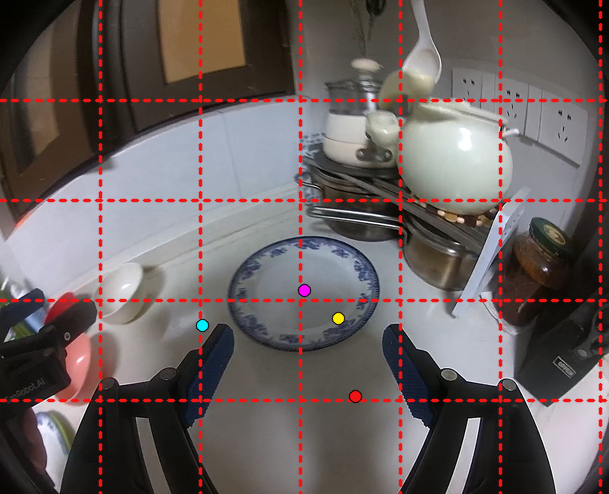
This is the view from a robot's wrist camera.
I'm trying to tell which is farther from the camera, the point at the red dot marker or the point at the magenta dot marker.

Farther: the point at the magenta dot marker

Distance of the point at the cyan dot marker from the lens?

Somewhere near 12.1 inches.

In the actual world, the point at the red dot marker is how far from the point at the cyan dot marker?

Looks like 9.1 inches.

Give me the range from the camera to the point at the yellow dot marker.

I'd say 11.7 inches.

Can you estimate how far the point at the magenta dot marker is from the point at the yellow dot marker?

2.9 inches

